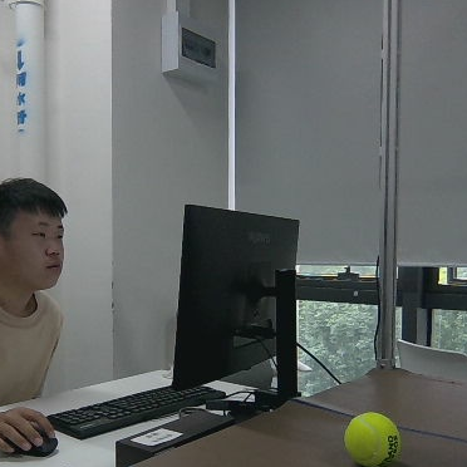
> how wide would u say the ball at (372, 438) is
6.7 centimeters
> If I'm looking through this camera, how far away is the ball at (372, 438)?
71.7 centimeters
